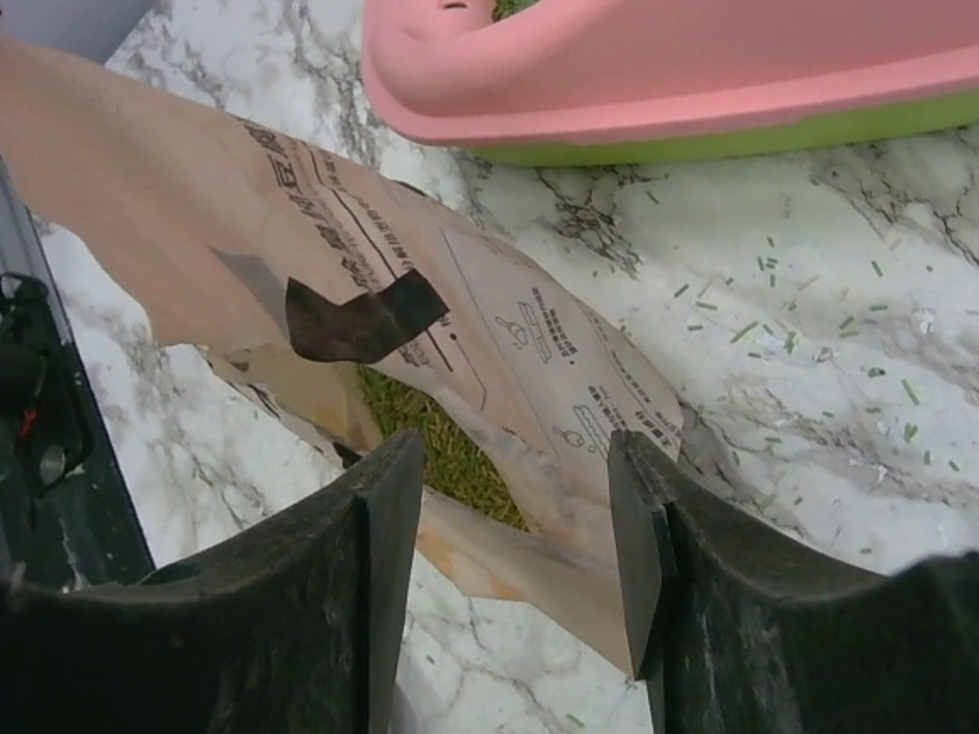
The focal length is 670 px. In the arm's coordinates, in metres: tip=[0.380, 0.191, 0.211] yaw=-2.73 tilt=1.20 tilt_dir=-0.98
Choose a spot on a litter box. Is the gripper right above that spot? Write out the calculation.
Litter box: pixel (672, 55)
Going straight down, the gripper lands at: (689, 499)
Error right in the image ≈ 0.027 m (measured in the arm's xy plane; from this camera angle, the point appears left of the landing spot)
Error up in the image ≈ 0.161 m
Image right, in the arm's axes = (cos(yaw), sin(yaw)) = (cos(-2.73), sin(-2.73)) = (-0.916, -0.400)
Image up, in the arm's axes = (-sin(yaw), cos(yaw)) = (0.400, -0.916)
Move = error right × image right + error up × image up = 0.027 × (-0.916, -0.400) + 0.161 × (0.400, -0.916) = (0.040, -0.158) m
Target = tip + move = (0.380, 0.191) + (0.040, -0.158) = (0.420, 0.033) m
Distance to move = √(0.040² + (-0.158)²) = 0.163 m
Lined up (within 0.02 m)? 0.163 ≥ 0.02, so no
